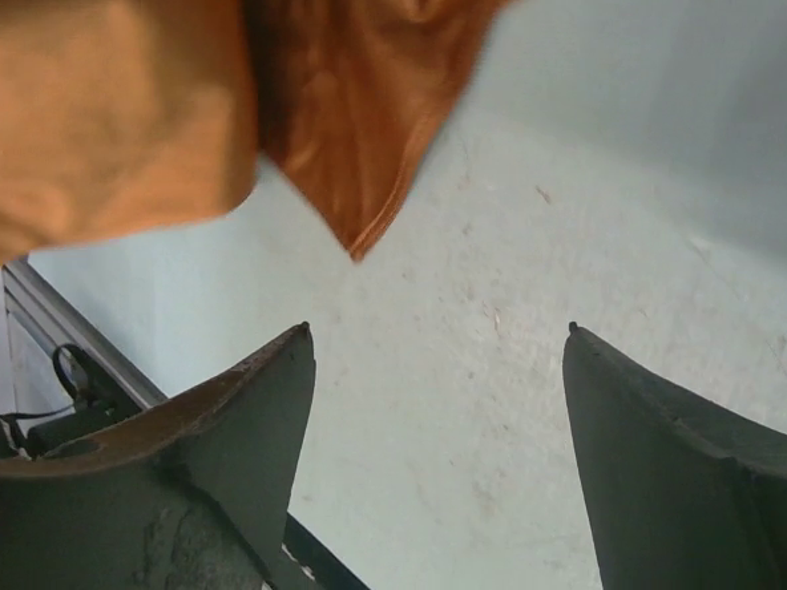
The side of the gripper that the cloth at column 257, row 28 is on is the left.
The forward distance from the fingertips along the approach axis to the cloth at column 257, row 28 is 18 cm.
